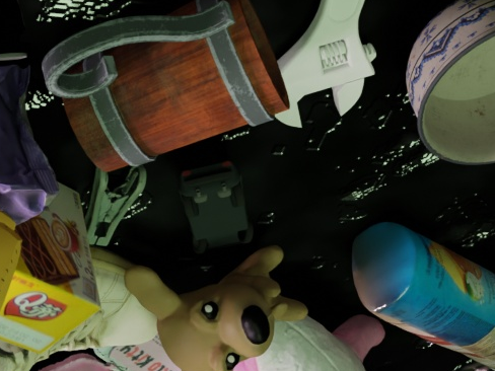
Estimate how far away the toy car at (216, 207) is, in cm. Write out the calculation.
Opposite edges: (206, 166), (224, 246)
Physical size ≈ 5.7 cm
Size in pixels = √((224 - 206)² + (246 - 166)²) = 82 px
Focal length ≈ 930 px
Distance from the camera = focal length × physical size / size in pixels = 930 × 5.7 / 82 = 64.6 cm
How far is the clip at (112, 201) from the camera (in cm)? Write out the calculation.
Opposite edges: (143, 166), (90, 243)
Physical size ≈ 6.5 cm
Size in pixels = √((143 - 90)² + (243 - 166)²) = 93 px
Distance from the camera = focal length × physical size / size in pixels = 930 × 6.5 / 93 = 65.0 cm
